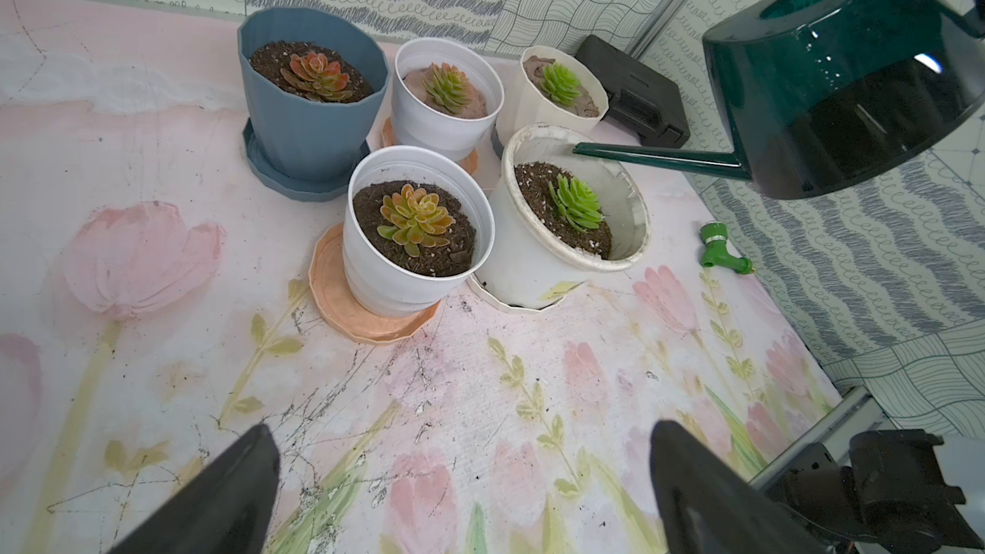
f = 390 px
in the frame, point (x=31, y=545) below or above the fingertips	Below
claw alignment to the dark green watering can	Right by 28 cm, up by 5 cm
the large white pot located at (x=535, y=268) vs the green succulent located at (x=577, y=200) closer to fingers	The large white pot
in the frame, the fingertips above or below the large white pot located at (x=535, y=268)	Below
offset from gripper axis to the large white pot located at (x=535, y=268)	Right by 7 cm, down by 12 cm
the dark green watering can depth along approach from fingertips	24 cm
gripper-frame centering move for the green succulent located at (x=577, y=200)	Right by 12 cm, down by 7 cm
